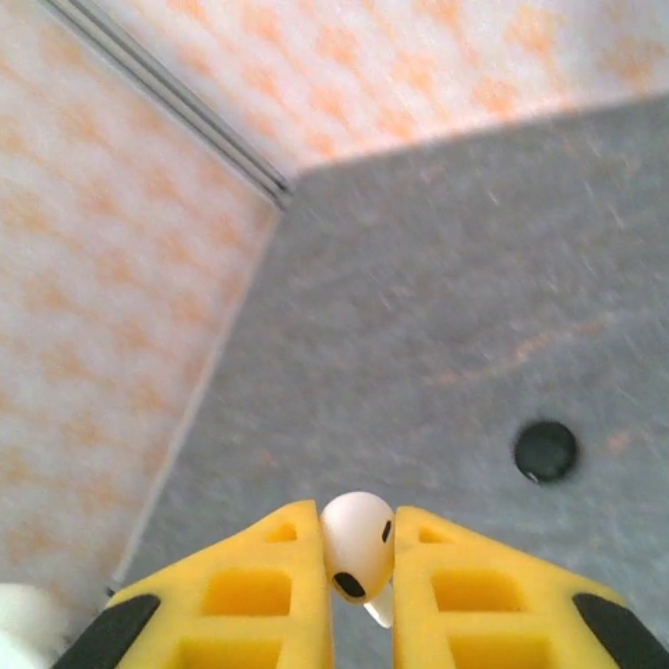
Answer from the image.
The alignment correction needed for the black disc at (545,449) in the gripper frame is 14 cm to the right and 19 cm down.
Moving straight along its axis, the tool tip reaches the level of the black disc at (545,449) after 26 cm.
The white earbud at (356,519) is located 1 cm from the end effector's fingertips.
